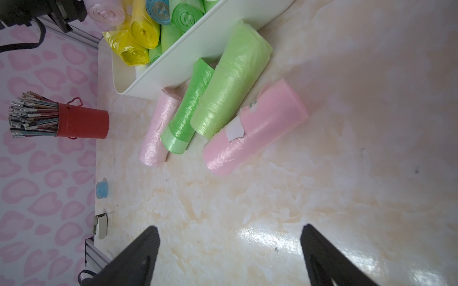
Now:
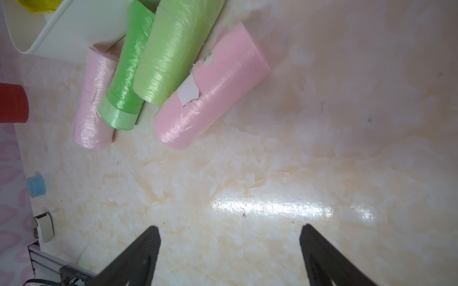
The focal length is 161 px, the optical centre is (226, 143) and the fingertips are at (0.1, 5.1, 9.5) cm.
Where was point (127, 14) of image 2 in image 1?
[192, 68]
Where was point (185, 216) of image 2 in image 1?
[218, 238]
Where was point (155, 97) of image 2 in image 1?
[206, 131]
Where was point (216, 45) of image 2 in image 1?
[261, 95]
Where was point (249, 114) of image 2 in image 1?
[286, 151]
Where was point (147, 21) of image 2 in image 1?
[207, 74]
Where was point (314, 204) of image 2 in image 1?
[353, 252]
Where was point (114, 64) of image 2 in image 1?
[177, 102]
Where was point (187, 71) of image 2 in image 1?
[235, 113]
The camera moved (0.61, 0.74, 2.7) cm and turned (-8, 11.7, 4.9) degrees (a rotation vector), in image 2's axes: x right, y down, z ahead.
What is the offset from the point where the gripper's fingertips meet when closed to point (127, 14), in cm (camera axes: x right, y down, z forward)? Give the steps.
In image 1: (192, 68)
Lens distortion: small, but non-square pixels can throw off triangulation
Depth ≈ 19.6 cm
Right of the camera ≈ -12.1 cm
Down from the camera ≈ -14.7 cm
From the fingertips = (right, down, depth) - fingertips = (-12.1, -14.7, 19.6) - (0.1, 5.1, 9.5) = (-12.2, -19.8, 10.1) cm
Is that point where the fingertips would close? no
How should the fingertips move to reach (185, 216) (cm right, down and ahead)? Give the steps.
In image 1: (218, 238)
Lens distortion: small
Corrected for the turn = (218, 238) rotated by (8, -11.7, -4.9) degrees = (193, 213)
Shift in x = 193 - 185 = 8 px, too small to triangulate
Depth ≈ 23.8 cm
Right of the camera ≈ -6.1 cm
Down from the camera ≈ 10.0 cm
From the fingertips = (right, down, depth) - fingertips = (-6.1, 10.0, 23.8) - (0.1, 5.1, 9.5) = (-6.2, 4.9, 14.3) cm
Is that point where the fingertips would close? no
